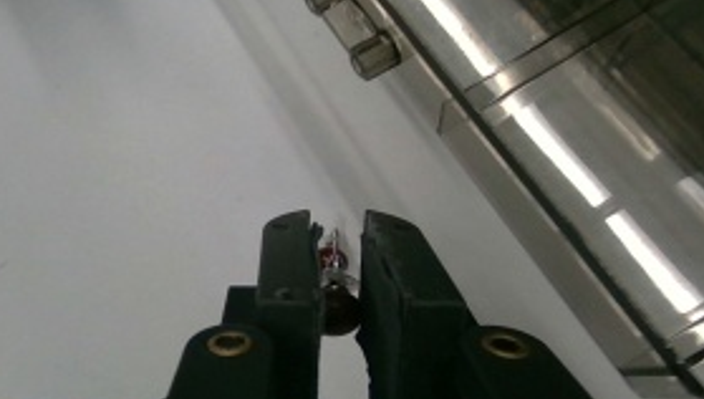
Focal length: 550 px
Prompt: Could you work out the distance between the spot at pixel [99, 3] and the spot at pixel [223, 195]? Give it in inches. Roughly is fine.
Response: 4

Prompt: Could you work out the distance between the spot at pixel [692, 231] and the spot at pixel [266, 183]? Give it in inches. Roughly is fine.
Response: 5

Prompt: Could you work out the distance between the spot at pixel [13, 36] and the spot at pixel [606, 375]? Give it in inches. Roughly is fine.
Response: 10

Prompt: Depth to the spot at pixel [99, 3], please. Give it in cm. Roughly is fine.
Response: 22

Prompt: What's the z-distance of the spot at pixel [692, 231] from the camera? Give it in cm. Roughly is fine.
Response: 18

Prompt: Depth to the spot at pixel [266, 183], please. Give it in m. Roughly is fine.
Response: 0.19

